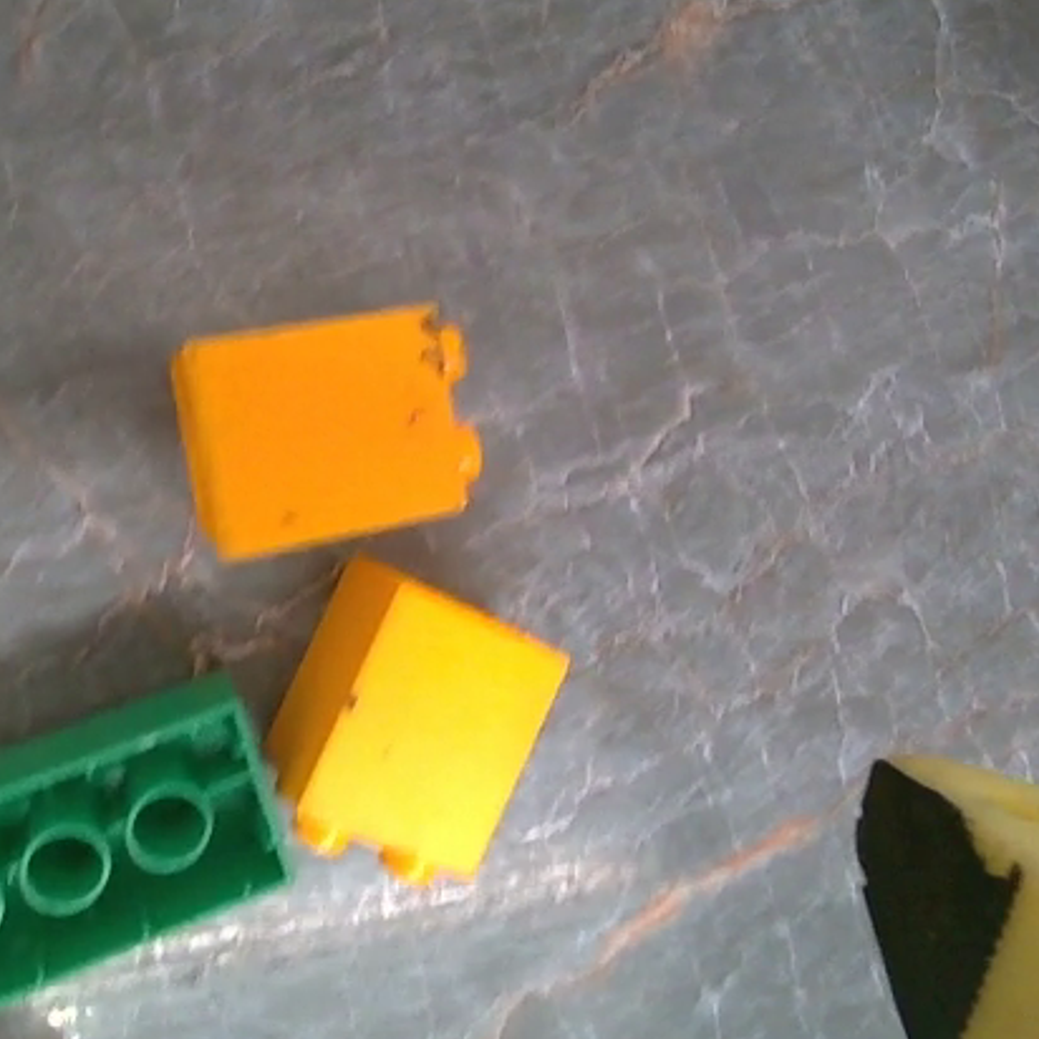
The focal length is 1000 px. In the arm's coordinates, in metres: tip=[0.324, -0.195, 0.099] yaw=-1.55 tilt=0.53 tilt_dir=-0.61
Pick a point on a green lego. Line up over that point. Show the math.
Green lego: at (97, 846)
Spot straight below the gripper: (244, 630)
Offset right in the image: about -0.027 m
Offset up in the image: about -0.026 m
Image right, in the arm's axes = (cos(yaw), sin(yaw)) = (cos(-1.55), sin(-1.55)) = (0.021, -1.000)
Image up, in the arm's axes = (-sin(yaw), cos(yaw)) = (1.000, 0.021)
Move = offset right * image right + offset up * image up = -0.027 * (0.021, -1.000) + (-0.026) * (1.000, 0.021) = (-0.027, 0.026) m
New position = tip + move = (0.324, -0.195) + (-0.027, 0.026) = (0.297, -0.169) m
Length of the move = sqrt((-0.027)^2 + 0.026^2) = 0.037 m
Lined up already (within 0.02 m)? 0.037 >= 0.02, so no
